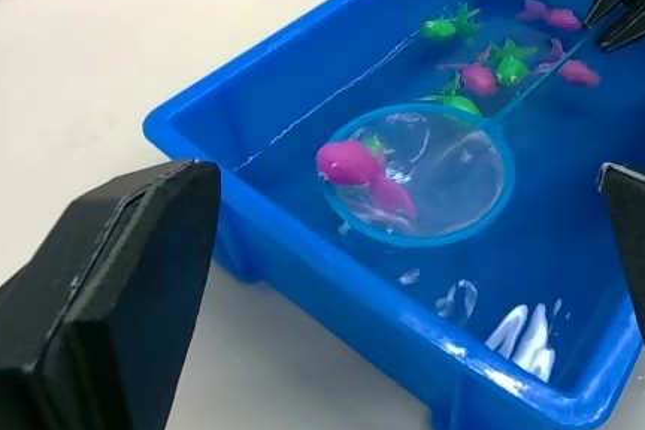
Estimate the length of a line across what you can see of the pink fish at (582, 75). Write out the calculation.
Real size ≈ 2.1 cm
Opposite edges: (564, 66), (597, 82)
Apparent size = sqrt((597 - 564)^2 + (82 - 66)^2) = 37 px
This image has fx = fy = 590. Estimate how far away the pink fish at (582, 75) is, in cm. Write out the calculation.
Distance = focal length * real size / apparent size = 590 * 2.1 / 37 = 33.5 cm
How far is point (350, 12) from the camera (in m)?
0.29
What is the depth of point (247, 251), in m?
0.23
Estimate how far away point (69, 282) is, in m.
0.06
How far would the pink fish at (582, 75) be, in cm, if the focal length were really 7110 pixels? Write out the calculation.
Distance = focal length * real size / apparent size = 7110 * 2.1 / 37 = 403.5 cm
